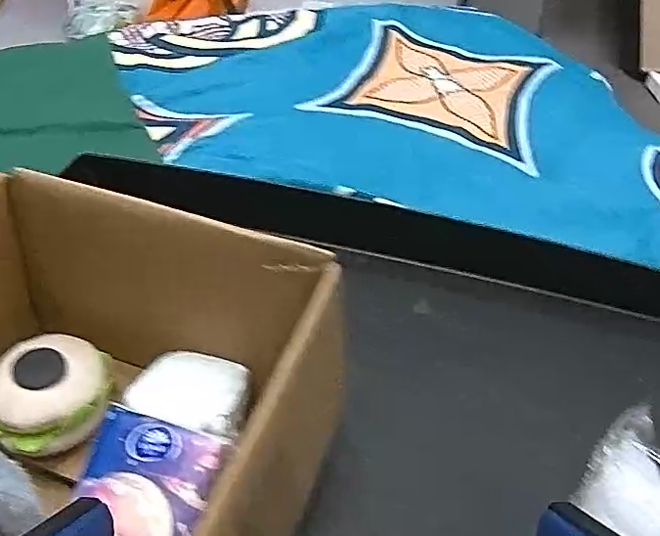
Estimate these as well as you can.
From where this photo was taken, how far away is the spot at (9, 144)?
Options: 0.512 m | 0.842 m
0.512 m

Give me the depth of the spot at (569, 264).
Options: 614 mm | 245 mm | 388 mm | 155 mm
388 mm

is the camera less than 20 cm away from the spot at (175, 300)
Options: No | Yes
No

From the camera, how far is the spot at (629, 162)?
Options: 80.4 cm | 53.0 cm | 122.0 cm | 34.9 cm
53.0 cm

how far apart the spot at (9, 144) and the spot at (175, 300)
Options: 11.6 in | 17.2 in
11.6 in

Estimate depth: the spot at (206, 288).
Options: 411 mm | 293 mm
293 mm

